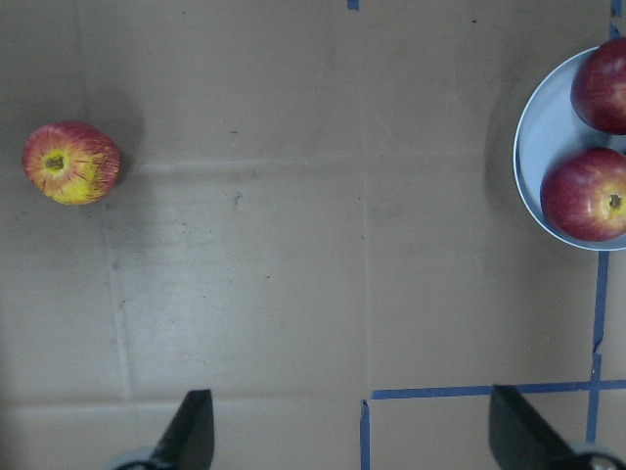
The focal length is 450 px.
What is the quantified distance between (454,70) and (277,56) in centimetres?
16.2

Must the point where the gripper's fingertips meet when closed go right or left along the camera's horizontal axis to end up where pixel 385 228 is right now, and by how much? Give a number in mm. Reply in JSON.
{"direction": "right", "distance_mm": 54}

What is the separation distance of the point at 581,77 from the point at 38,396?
59.6 cm

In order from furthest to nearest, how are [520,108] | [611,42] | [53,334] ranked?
[53,334]
[520,108]
[611,42]

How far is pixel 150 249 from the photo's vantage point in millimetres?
441

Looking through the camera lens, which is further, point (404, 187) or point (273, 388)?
point (273, 388)

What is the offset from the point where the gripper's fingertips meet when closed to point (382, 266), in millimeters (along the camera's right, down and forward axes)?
(52, -26, 284)

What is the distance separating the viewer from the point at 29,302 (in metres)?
0.449

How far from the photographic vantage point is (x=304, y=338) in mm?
455

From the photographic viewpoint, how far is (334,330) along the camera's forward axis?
0.454m

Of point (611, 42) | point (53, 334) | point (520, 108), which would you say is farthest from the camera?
point (53, 334)

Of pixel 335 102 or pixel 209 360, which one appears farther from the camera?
pixel 209 360

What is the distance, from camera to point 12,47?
0.410 metres

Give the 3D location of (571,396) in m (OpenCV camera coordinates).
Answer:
(0.261, 0.169, 0.465)

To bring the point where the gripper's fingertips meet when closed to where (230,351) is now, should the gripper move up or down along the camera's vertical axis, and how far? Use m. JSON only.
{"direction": "down", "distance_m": 0.060}

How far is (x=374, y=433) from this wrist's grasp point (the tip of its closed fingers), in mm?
350

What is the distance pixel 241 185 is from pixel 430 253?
0.638 ft

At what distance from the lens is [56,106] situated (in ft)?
1.374

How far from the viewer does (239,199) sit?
43.3 cm

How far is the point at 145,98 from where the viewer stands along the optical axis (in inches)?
16.44

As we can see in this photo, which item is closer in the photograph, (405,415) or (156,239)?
(156,239)

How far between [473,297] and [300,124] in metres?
0.238

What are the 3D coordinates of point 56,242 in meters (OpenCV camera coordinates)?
(-0.256, 0.010, 0.440)

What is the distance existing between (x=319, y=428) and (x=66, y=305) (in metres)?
0.285

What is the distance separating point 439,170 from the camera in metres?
0.428

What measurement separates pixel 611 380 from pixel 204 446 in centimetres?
47.6

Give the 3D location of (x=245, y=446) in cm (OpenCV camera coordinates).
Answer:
(-7.8, 22.5, 47.5)
